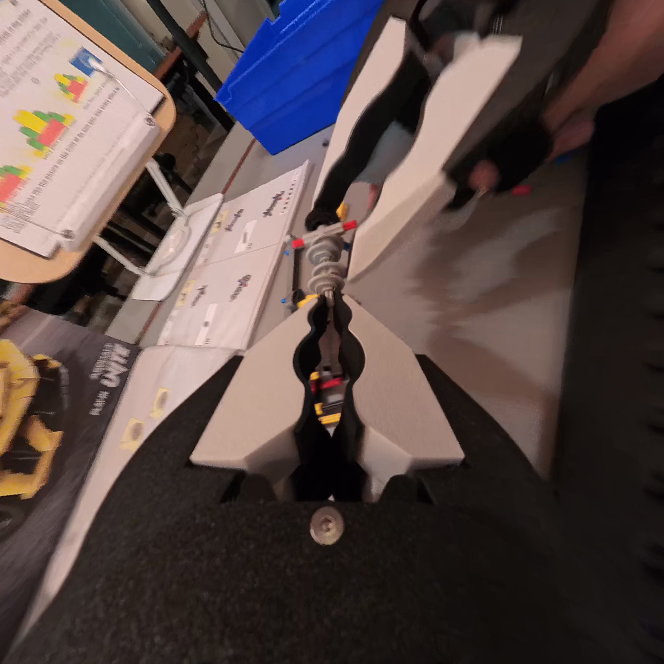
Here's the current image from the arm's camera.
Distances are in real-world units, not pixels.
- So how far is point (346,451) from point (59,532)?
- It's about 37.4 centimeters.
- Would you say point (645,199) is behind point (59,532), depth-wise, from the camera's view? (yes/no)
- no
- What's the range from the camera to point (425,247)?
- Roughly 20.8 centimeters from the viewpoint.
- Is point (118,248) further away from the camera than point (213,21)? (yes/no)
- no
- Estimate the camera's range to point (513,220).
- It's roughly 17.9 centimeters from the lens.
